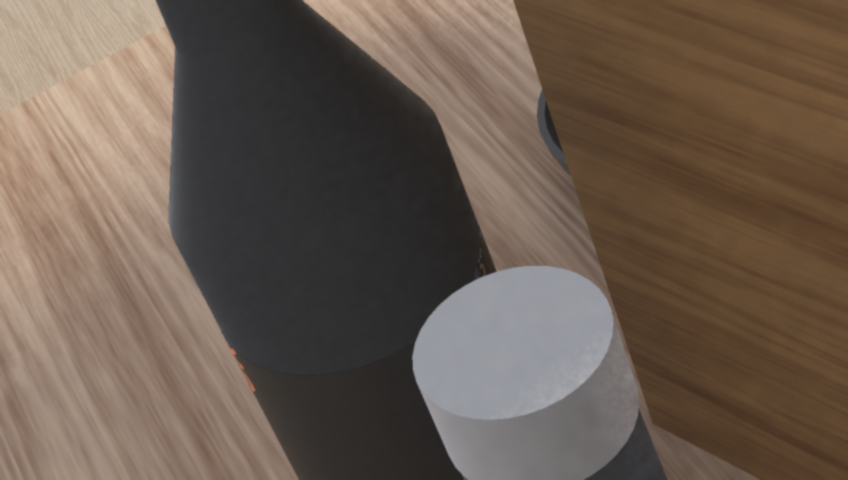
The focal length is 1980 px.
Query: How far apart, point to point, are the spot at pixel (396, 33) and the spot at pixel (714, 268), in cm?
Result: Estimated: 33.7 cm.
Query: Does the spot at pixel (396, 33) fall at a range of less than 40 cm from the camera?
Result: no
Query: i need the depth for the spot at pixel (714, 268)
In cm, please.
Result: Estimated at 57.0 cm.
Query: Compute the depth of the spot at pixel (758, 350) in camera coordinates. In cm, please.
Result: Somewhere near 58.4 cm.
